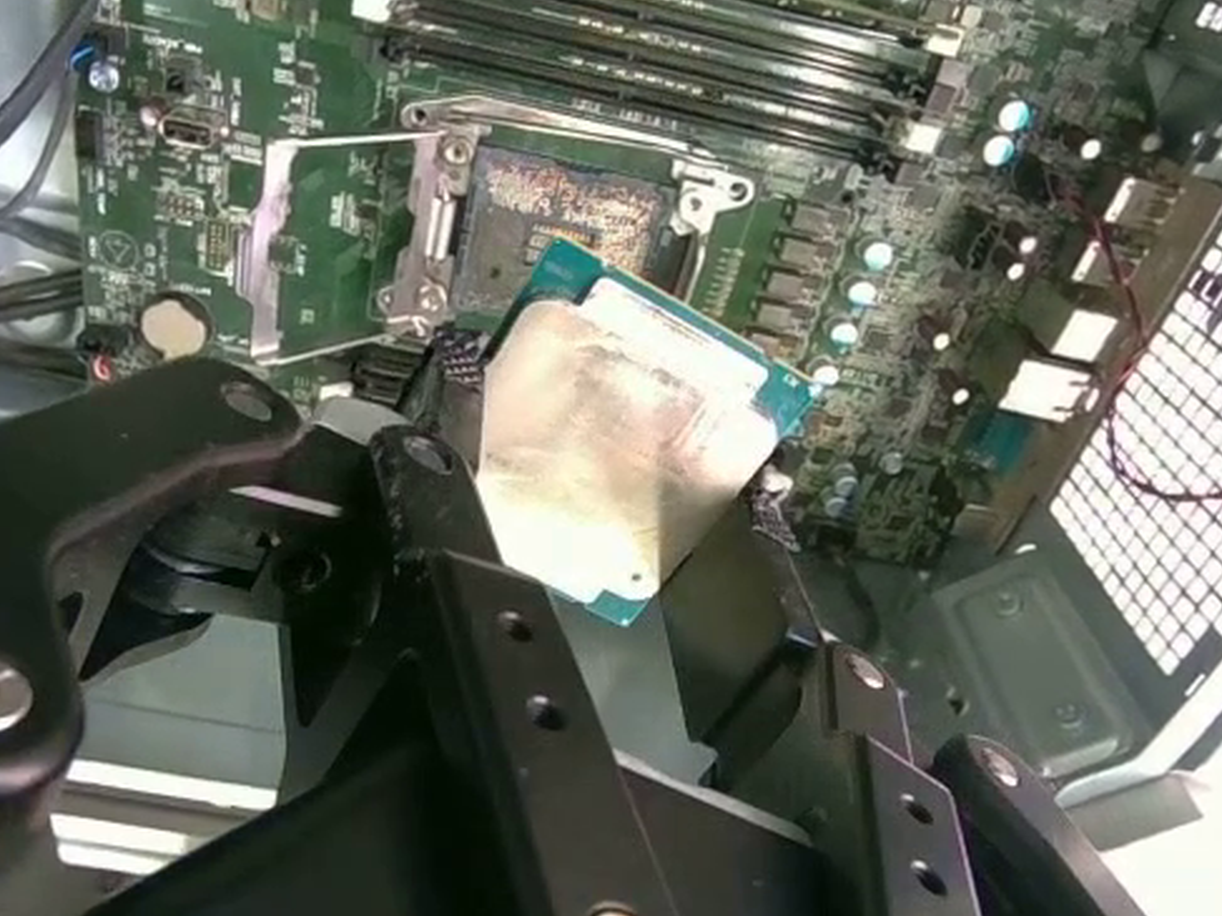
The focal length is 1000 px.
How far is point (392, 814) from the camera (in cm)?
7.2
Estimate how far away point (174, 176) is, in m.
0.290
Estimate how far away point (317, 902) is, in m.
0.064
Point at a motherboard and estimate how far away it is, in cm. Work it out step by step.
Position in the image: (836, 131)
Opposite edges: (89, 244), (1142, 244)
Apparent size = 1142 - 89 = 1053 px
True size ≈ 30.9 cm
Depth = focal length × true size / apparent size = 1000 × 30.9 / 1053 = 29.3 cm
